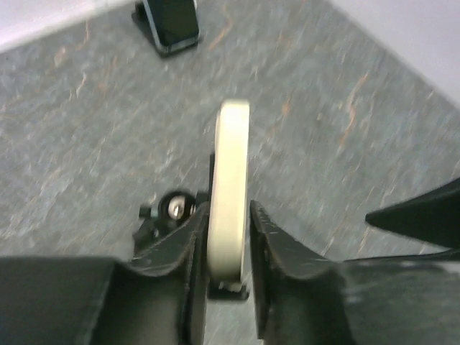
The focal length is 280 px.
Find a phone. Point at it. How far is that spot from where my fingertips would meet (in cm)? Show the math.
Where the fingertips would meet: pixel (231, 208), depth ≈ 14.9 cm
Phone: pixel (173, 21), depth ≈ 41.5 cm
Ahead = object depth - fingertip depth = 41.5 - 14.9 = 26.6 cm
Right of the fingertips ≈ -8.8 cm
Down from the fingertips ≈ -24.4 cm
Distance = sqrt(ahead^2 + right^2 + down^2) = sqrt(26.6^2 + (-8.8)^2 + (-24.4)^2) = 37.2 cm
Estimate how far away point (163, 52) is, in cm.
44.7
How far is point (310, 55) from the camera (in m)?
0.503
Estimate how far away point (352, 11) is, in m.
0.568
